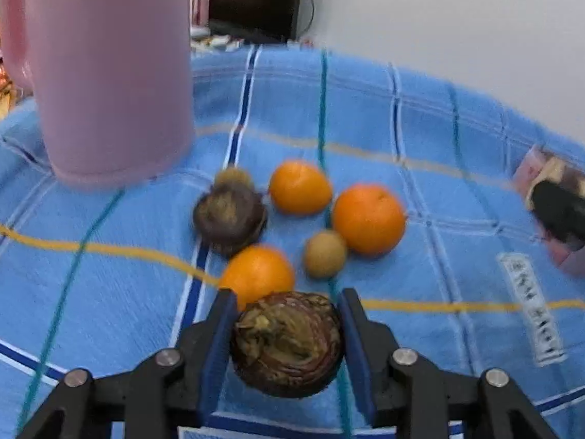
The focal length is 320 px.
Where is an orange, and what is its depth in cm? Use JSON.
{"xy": [368, 215], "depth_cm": 18.0}
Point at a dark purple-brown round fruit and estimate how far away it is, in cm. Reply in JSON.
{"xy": [288, 346], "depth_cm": 9.4}
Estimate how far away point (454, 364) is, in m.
0.14
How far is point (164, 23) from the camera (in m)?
0.17
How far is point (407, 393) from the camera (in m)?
0.07
